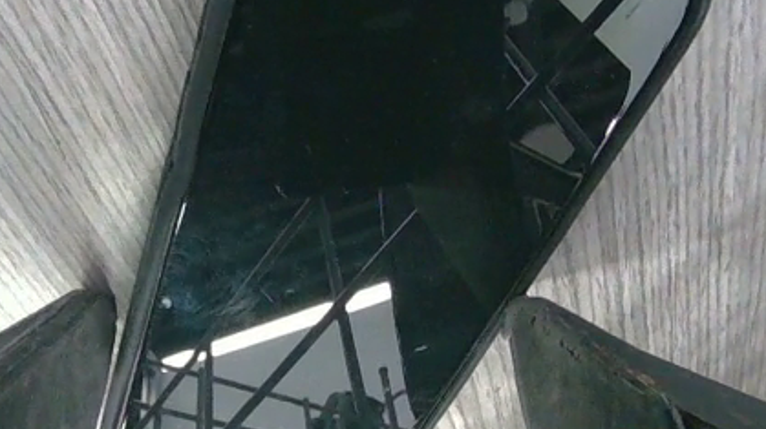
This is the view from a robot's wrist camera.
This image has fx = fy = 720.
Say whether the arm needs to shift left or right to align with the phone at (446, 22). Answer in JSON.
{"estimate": "right"}

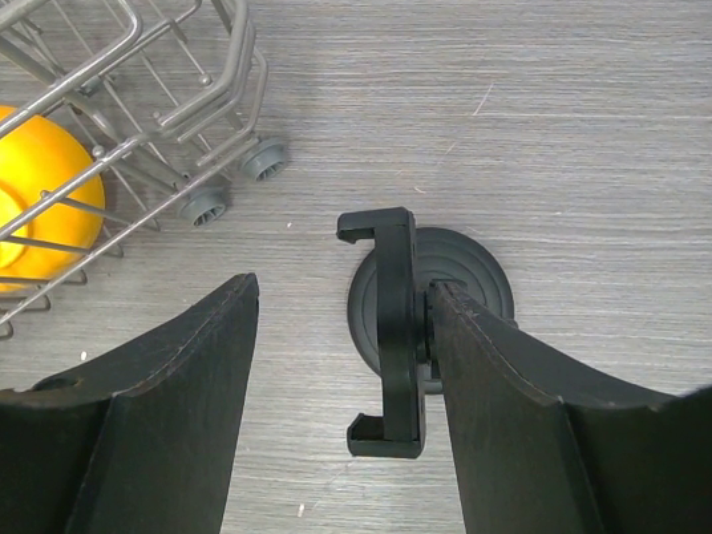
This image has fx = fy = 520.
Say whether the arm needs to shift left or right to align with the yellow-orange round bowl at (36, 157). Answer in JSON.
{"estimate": "left"}

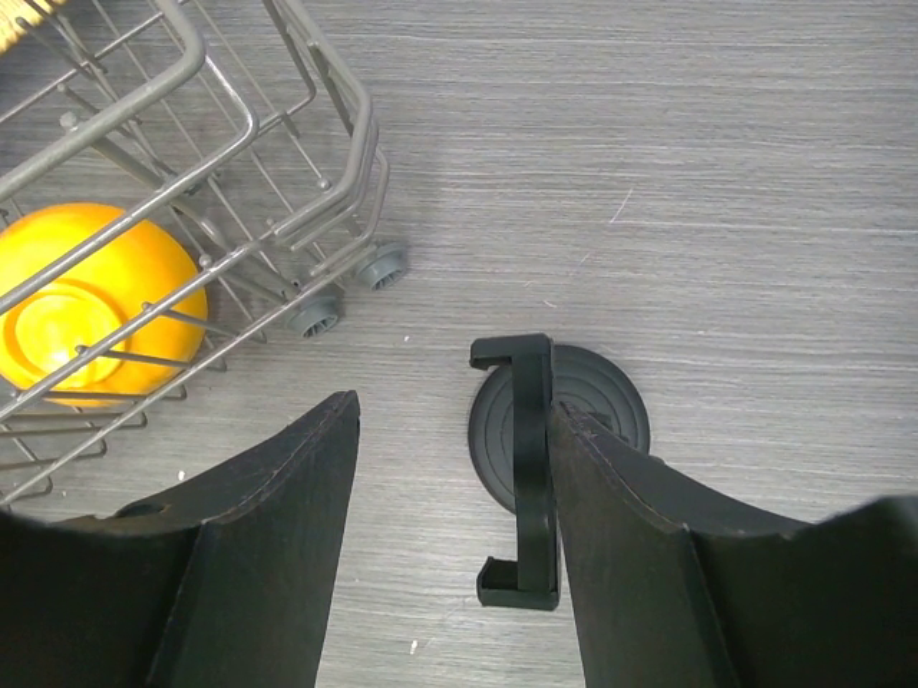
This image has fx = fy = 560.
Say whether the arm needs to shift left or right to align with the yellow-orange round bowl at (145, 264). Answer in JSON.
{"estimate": "left"}

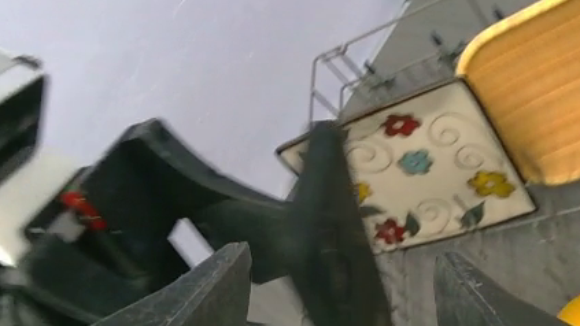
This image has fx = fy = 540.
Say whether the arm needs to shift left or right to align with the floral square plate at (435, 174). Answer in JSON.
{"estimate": "right"}

